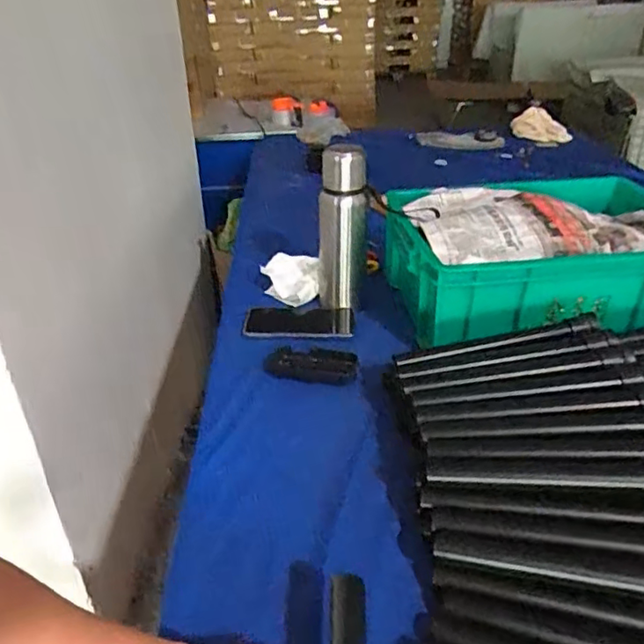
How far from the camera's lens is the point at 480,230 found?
0.780 metres

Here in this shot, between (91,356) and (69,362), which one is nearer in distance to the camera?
(69,362)

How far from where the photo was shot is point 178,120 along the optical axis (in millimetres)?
1407

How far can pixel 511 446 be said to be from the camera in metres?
0.549

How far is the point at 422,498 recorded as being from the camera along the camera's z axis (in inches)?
20.76

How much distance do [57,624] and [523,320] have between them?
607 millimetres

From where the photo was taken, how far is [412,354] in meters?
0.690

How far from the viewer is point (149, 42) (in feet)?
3.682

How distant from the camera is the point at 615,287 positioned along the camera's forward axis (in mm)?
744

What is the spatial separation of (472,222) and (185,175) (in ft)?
3.363

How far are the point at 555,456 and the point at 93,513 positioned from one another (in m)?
0.869

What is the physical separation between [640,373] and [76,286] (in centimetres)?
80.7

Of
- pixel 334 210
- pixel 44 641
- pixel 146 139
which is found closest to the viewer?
pixel 44 641

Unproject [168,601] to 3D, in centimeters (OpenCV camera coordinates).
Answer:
(-12.9, 23.4, 48.0)

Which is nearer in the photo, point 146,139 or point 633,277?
point 633,277

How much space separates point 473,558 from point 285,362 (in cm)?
35.4

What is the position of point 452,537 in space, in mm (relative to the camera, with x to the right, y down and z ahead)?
(110, 181, 494)

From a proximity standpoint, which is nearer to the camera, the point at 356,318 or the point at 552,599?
the point at 552,599

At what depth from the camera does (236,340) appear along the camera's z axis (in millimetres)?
809

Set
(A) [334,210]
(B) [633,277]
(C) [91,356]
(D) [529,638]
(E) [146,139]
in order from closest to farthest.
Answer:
(D) [529,638], (B) [633,277], (A) [334,210], (C) [91,356], (E) [146,139]

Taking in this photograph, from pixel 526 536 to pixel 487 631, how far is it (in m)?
0.084

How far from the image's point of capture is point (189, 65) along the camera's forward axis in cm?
177.5

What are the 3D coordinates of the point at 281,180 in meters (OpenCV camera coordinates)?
(-0.099, -0.347, 1.424)
